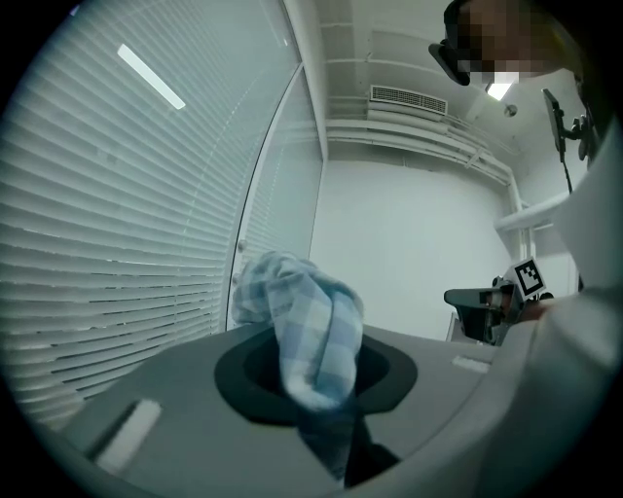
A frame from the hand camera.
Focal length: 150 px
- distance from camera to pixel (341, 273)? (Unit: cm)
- Somewhere near 167.8 cm.
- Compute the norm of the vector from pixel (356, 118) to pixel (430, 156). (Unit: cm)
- 143.1 cm or so.
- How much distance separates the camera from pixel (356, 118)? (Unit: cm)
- Depth: 168.8 cm.
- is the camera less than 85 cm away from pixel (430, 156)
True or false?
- False
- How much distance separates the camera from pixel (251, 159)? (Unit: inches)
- Depth: 17.9 in.
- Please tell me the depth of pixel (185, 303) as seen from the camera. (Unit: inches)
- Around 11.0 in.
